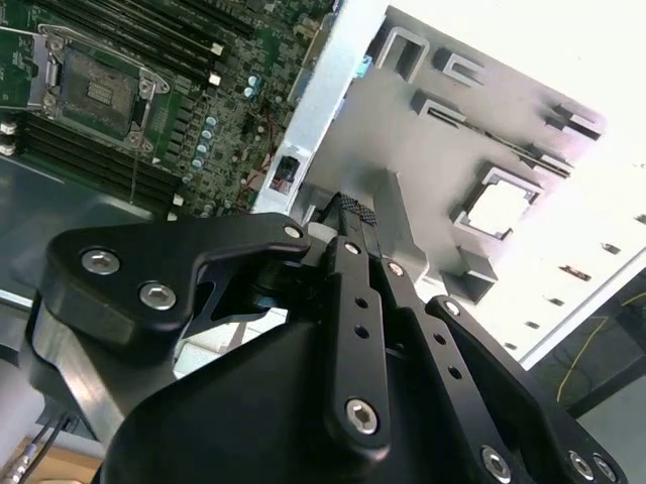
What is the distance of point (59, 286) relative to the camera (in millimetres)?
68

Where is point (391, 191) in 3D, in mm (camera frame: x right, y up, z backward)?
(58, 40, -332)

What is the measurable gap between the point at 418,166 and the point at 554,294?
0.228 metres

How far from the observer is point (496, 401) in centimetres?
10.1

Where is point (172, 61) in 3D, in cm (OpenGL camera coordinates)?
(-11.7, 13.9, -31.0)

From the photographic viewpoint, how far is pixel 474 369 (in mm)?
107

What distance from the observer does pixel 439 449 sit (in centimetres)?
7.3

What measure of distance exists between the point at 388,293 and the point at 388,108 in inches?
10.11

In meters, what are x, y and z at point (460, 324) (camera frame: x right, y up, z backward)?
(0.040, -0.025, -0.115)

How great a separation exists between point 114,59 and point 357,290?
31.3 cm

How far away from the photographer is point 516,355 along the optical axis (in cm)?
49.1

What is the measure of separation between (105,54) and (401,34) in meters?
0.226

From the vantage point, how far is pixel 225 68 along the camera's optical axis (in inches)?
12.16

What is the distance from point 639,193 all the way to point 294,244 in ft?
1.342

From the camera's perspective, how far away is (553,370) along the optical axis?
166.0 cm

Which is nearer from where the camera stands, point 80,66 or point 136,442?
point 136,442

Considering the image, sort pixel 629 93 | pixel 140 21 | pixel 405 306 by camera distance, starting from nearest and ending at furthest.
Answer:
pixel 405 306 < pixel 140 21 < pixel 629 93

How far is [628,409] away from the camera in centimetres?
161.9

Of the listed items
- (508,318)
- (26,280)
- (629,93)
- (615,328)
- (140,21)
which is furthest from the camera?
(615,328)

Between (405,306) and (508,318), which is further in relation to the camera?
(508,318)

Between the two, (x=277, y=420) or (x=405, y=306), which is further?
(x=405, y=306)

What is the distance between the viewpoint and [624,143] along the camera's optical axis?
35.0 centimetres

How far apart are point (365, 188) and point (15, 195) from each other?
29.8 centimetres
